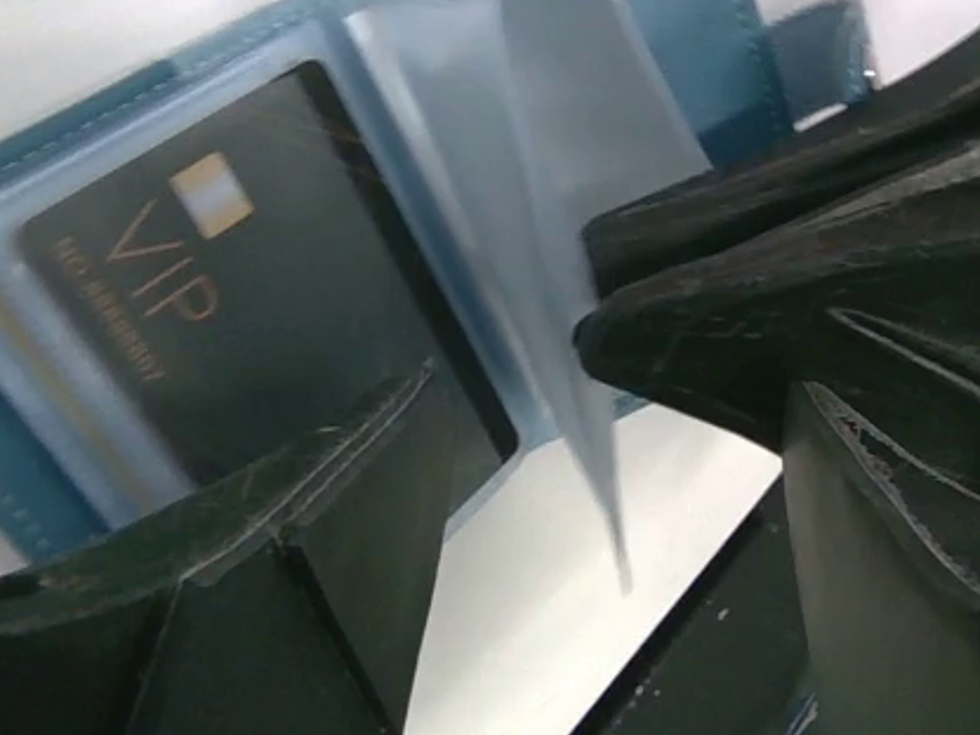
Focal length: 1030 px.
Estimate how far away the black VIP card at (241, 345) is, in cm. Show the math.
Physical span ≈ 5.3 cm
Edges: (134, 402), (420, 252)
Span in pixels = sqrt((420 - 134)^2 + (402 - 252)^2) = 323 px
Distance from the camera = focal length * physical span / span in pixels = 1030 * 5.3 / 323 = 16.9 cm
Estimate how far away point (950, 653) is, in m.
0.06
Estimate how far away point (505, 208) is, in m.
0.18
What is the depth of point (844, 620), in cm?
9.8
